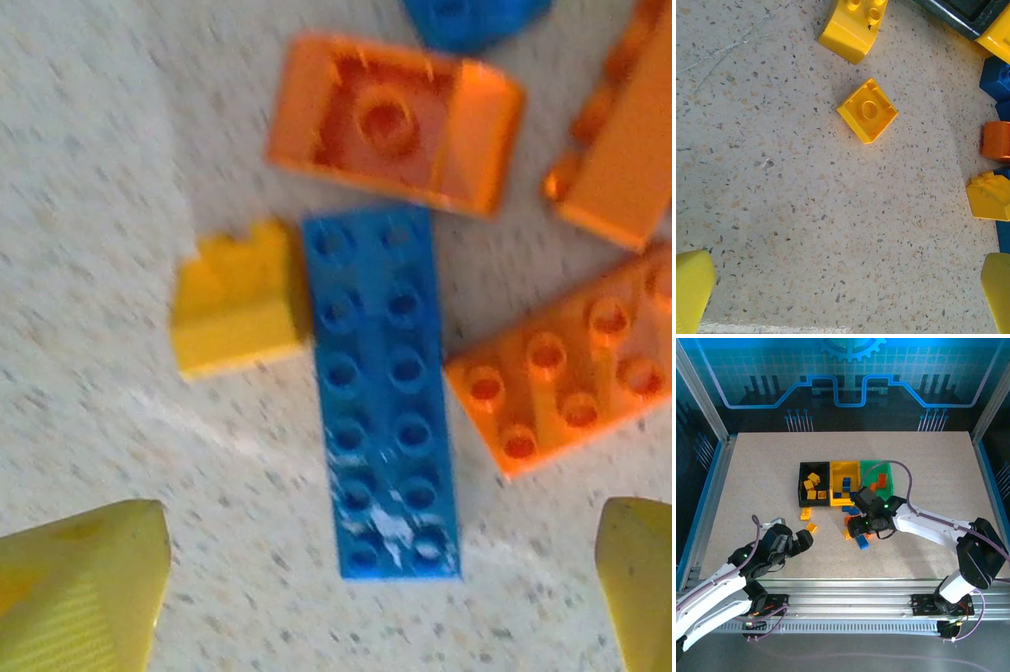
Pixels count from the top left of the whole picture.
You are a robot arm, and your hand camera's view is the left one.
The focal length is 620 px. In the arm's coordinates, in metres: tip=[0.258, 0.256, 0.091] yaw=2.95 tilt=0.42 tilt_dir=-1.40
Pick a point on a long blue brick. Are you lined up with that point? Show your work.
Long blue brick: at (382, 390)
Where the gripper would land: (416, 430)
Gap right in the picture ≈ -0.008 m
Gap up in the picture ≈ 0.010 m
Picture right, in the arm's axes = (cos(yaw), sin(yaw)) = (cos(2.95), sin(2.95)) = (-0.982, 0.190)
Picture up, in the arm's axes = (-sin(yaw), cos(yaw)) = (-0.190, -0.982)
Move = gap right · picture right + gap up · picture up = -0.008 · (-0.982, 0.190) + 0.010 · (-0.190, -0.982) = (0.006, -0.011) m
Goal = tip + move = (0.258, 0.256) + (0.006, -0.011) = (0.264, 0.245) m
Distance to move = √(0.006² + (-0.011)²) = 0.013 m
Lined up (within 0.02 m)? 0.013 < 0.02, so yes
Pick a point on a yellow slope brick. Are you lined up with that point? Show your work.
Yellow slope brick: at (237, 300)
Where the gripper would land: (416, 430)
Gap right in the picture ≈ -0.042 m
Gap up in the picture ≈ 0.033 m
Picture right, in the arm's axes = (cos(yaw), sin(yaw)) = (cos(2.95), sin(2.95)) = (-0.982, 0.190)
Picture up, in the arm's axes = (-sin(yaw), cos(yaw)) = (-0.190, -0.982)
Move = gap right · picture right + gap up · picture up = -0.042 · (-0.982, 0.190) + 0.033 · (-0.190, -0.982) = (0.035, -0.040) m
Goal = tip + move = (0.258, 0.256) + (0.035, -0.040) = (0.293, 0.216) m
Distance to move = √(0.035² + (-0.040)²) = 0.053 m
Lined up (within 0.02 m)? 0.053 ≥ 0.02, so no
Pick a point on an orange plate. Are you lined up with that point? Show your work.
Orange plate: at (597, 356)
Where the gripper would land: (416, 430)
Gap right in the picture ≈ 0.042 m
Gap up in the picture ≈ 0.018 m
Picture right, in the arm's axes = (cos(yaw), sin(yaw)) = (cos(2.95), sin(2.95)) = (-0.982, 0.190)
Picture up, in the arm's axes = (-sin(yaw), cos(yaw)) = (-0.190, -0.982)
Move = gap right · picture right + gap up · picture up = 0.042 · (-0.982, 0.190) + 0.018 · (-0.190, -0.982) = (-0.045, -0.010) m
Goal = tip + move = (0.258, 0.256) + (-0.045, -0.010) = (0.213, 0.246) m
Distance to move = √((-0.045)² + (-0.010)²) = 0.046 m
Lined up (within 0.02 m)? 0.046 ≥ 0.02, so no
